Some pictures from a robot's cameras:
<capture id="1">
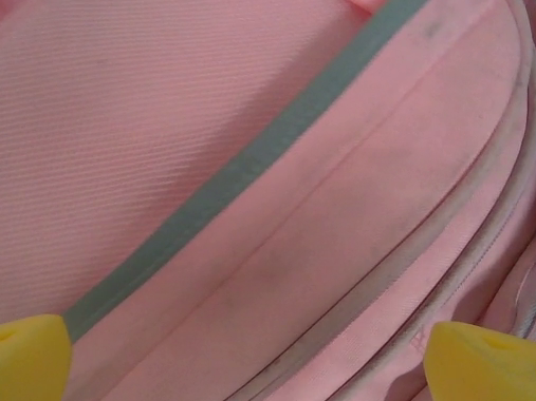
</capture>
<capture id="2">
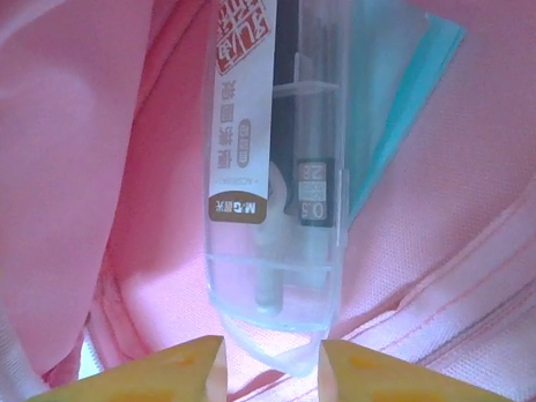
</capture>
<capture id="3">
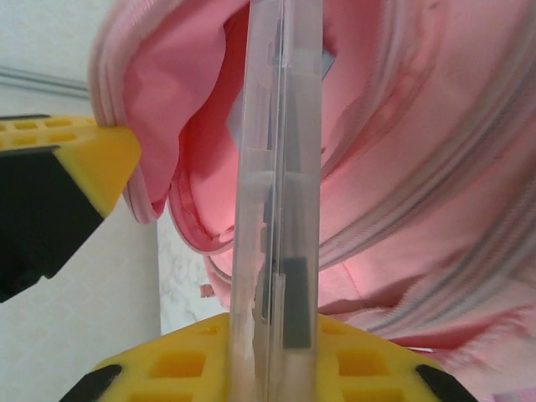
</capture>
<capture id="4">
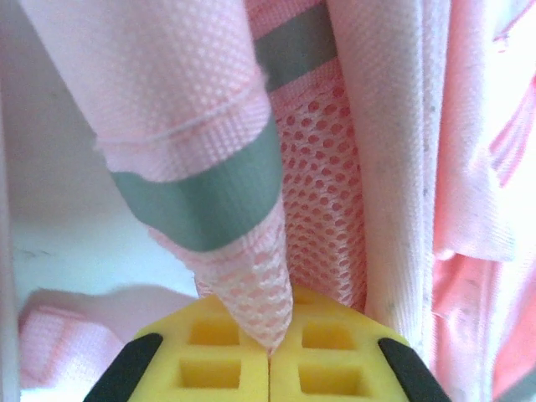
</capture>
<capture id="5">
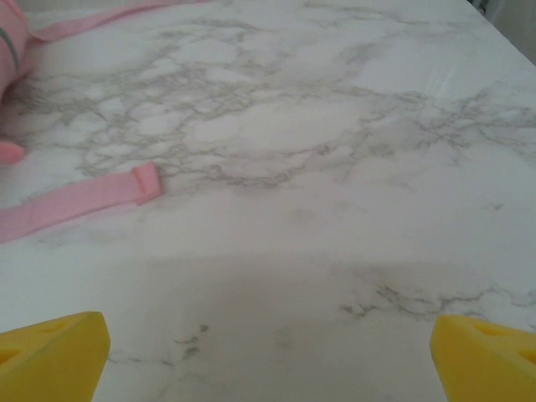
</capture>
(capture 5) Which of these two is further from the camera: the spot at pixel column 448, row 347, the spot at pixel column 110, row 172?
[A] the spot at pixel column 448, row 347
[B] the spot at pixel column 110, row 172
[B]
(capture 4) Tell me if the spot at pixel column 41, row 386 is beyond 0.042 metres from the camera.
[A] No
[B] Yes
[B]
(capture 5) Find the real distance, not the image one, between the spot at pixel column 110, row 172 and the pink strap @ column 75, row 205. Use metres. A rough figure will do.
0.03 metres.
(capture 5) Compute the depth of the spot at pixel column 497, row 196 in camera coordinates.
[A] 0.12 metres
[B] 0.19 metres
[B]
